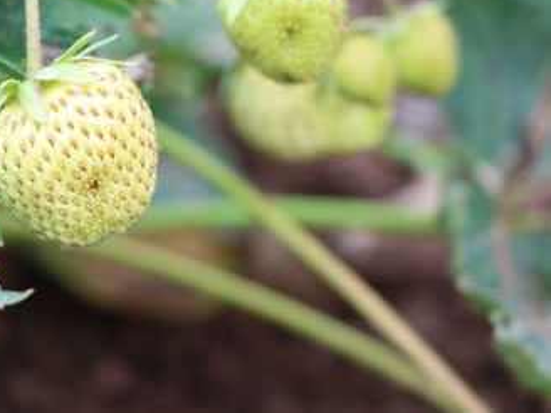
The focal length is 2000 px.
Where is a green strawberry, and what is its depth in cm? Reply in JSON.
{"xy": [74, 155], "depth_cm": 26.4}
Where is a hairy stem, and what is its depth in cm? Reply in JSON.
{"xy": [252, 306], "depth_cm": 38.7}
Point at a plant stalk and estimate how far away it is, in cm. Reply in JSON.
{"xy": [296, 212], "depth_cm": 40.8}
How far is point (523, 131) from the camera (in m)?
0.414
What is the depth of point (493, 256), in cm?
38.3
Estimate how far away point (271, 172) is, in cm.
48.7
